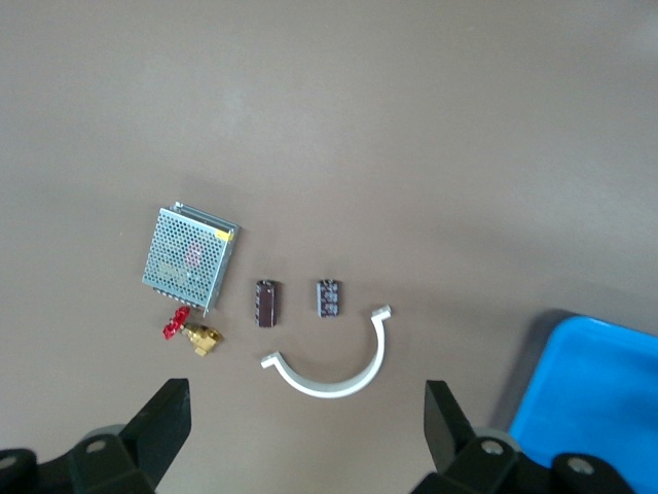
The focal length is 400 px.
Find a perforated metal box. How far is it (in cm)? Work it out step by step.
Location: (192, 241)
Edge pixels: (174, 298), (202, 211)
Span in pixels = sqrt((202 - 174)^2 + (298 - 211)^2) = 91 px
True span: about 12.6 cm
Distance = focal length * true span / span in pixels = 400 * 12.6 / 91 = 55.4 cm
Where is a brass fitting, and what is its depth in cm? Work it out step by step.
Location: (204, 337)
Edge pixels: (190, 323), (212, 347)
Span in pixels = sqrt((212 - 190)^2 + (347 - 323)^2) = 33 px
True span: about 4.9 cm
Distance = focal length * true span / span in pixels = 400 * 4.9 / 33 = 59.4 cm
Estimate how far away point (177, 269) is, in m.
0.538
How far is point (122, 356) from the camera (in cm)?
61.4
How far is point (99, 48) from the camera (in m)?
0.529
